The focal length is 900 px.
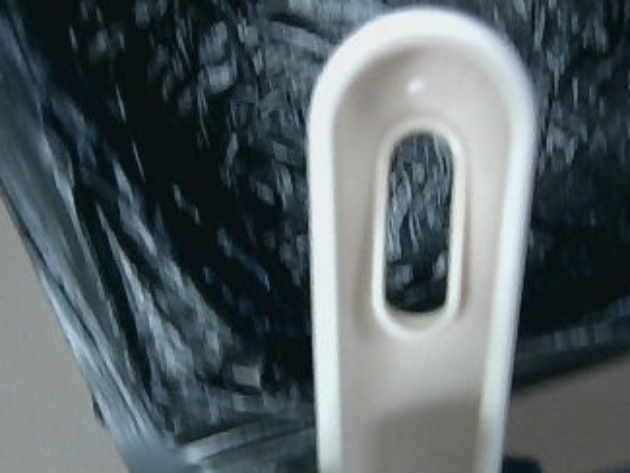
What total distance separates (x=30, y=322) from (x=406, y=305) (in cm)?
17.1

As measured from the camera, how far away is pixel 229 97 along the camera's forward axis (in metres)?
0.337

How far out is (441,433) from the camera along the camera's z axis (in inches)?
5.77

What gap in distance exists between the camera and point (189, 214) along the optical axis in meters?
0.331

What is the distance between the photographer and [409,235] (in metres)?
0.322

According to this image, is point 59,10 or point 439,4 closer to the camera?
point 59,10

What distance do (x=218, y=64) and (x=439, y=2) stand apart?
0.277 ft

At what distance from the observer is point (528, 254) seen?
328 mm

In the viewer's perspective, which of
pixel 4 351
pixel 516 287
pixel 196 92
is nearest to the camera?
pixel 516 287

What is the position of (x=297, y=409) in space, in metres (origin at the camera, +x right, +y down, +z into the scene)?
(-0.006, 0.064, 0.326)

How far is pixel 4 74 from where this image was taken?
31.0cm

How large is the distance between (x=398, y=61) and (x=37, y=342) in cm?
30.2

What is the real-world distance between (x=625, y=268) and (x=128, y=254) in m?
0.178

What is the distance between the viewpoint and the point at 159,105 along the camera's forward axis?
33.1cm

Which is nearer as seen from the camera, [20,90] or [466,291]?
[466,291]

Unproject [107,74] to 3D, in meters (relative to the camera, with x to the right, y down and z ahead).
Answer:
(-0.073, -0.057, 0.324)

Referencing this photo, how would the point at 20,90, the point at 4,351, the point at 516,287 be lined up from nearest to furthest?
the point at 516,287, the point at 20,90, the point at 4,351

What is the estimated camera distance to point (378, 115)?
0.132 m

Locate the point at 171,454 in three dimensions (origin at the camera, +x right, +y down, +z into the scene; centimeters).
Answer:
(-5.2, 7.9, 32.2)

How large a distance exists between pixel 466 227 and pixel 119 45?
220 millimetres

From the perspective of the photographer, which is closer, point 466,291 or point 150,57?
point 466,291

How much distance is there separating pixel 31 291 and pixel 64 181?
0.091 m

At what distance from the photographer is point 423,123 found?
5.25 inches
